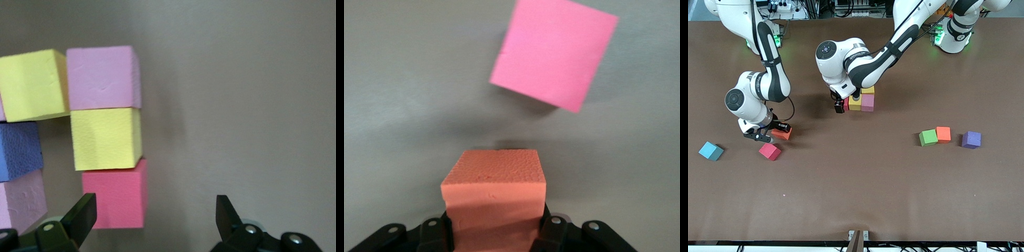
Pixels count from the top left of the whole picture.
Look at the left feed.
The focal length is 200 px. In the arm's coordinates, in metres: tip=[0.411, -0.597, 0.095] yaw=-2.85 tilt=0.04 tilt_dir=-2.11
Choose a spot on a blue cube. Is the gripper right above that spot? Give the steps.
Blue cube: at (18, 149)
Going straight down, the gripper lands at: (159, 172)
Gap right in the picture: about -0.151 m
Gap up in the picture: about 0.039 m
Picture right, in the arm's axes = (cos(yaw), sin(yaw)) = (cos(-2.85), sin(-2.85)) = (-0.958, -0.287)
Picture up, in the arm's axes = (-sin(yaw), cos(yaw)) = (0.287, -0.958)
Move = gap right * picture right + gap up * picture up = -0.151 * (-0.958, -0.287) + 0.039 * (0.287, -0.958) = (0.156, 0.006) m
New position = tip + move = (0.411, -0.597) + (0.156, 0.006) = (0.567, -0.591) m
Distance to move = sqrt(0.156^2 + 0.006^2) = 0.156 m
Lined up (within 0.02 m)? 0.156 >= 0.02, so no
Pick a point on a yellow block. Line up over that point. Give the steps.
Yellow block: at (106, 139)
Going straight down, the gripper lands at: (159, 172)
Gap right in the picture: about -0.048 m
Gap up in the picture: about 0.050 m
Picture right, in the arm's axes = (cos(yaw), sin(yaw)) = (cos(-2.85), sin(-2.85)) = (-0.958, -0.287)
Picture up, in the arm's axes = (-sin(yaw), cos(yaw)) = (0.287, -0.958)
Move = gap right * picture right + gap up * picture up = -0.048 * (-0.958, -0.287) + 0.050 * (0.287, -0.958) = (0.060, -0.034) m
New position = tip + move = (0.411, -0.597) + (0.060, -0.034) = (0.471, -0.631) m
Distance to move = sqrt(0.060^2 + (-0.034)^2) = 0.069 m
Already lined up (within 0.02 m)? 0.069 >= 0.02, so no
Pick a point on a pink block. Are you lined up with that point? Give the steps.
Pink block: at (103, 77)
Going straight down, the gripper lands at: (159, 172)
Gap right in the picture: about -0.050 m
Gap up in the picture: about 0.111 m
Picture right, in the arm's axes = (cos(yaw), sin(yaw)) = (cos(-2.85), sin(-2.85)) = (-0.958, -0.287)
Picture up, in the arm's axes = (-sin(yaw), cos(yaw)) = (0.287, -0.958)
Move = gap right * picture right + gap up * picture up = -0.050 * (-0.958, -0.287) + 0.111 * (0.287, -0.958) = (0.080, -0.092) m
New position = tip + move = (0.411, -0.597) + (0.080, -0.092) = (0.491, -0.689) m
Distance to move = sqrt(0.080^2 + (-0.092)^2) = 0.122 m
Lined up (within 0.02 m)? 0.122 >= 0.02, so no
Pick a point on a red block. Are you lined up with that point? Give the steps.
Red block: at (115, 194)
Going straight down, the gripper lands at: (159, 172)
Gap right in the picture: about -0.043 m
Gap up in the picture: about -0.006 m
Picture right, in the arm's axes = (cos(yaw), sin(yaw)) = (cos(-2.85), sin(-2.85)) = (-0.958, -0.287)
Picture up, in the arm's axes = (-sin(yaw), cos(yaw)) = (0.287, -0.958)
Move = gap right * picture right + gap up * picture up = -0.043 * (-0.958, -0.287) + (-0.006) * (0.287, -0.958) = (0.039, 0.018) m
New position = tip + move = (0.411, -0.597) + (0.039, 0.018) = (0.450, -0.579) m
Distance to move = sqrt(0.039^2 + 0.018^2) = 0.043 m
Lined up (within 0.02 m)? 0.043 >= 0.02, so no
